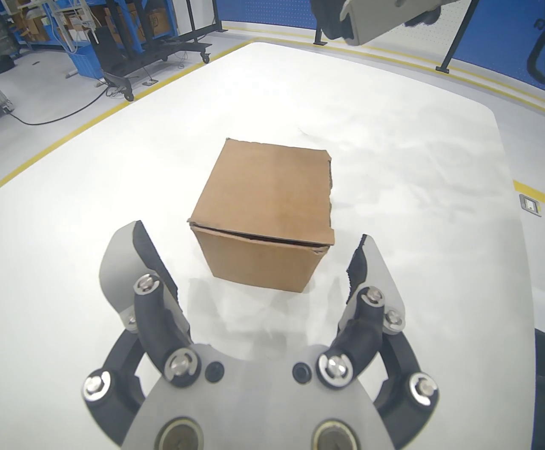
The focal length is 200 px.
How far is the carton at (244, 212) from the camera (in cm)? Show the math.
Real size ≈ 7.5 cm
Edge pixels: (195, 207), (330, 223)
Size in pixels = sqrt((330 - 195)^2 + (223 - 207)^2) = 136 px
Depth = focal length * real size / size in pixels = 200 * 7.5 / 136 = 11.0 cm
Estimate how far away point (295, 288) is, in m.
0.162
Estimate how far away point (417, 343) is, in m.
0.151
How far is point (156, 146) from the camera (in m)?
0.276
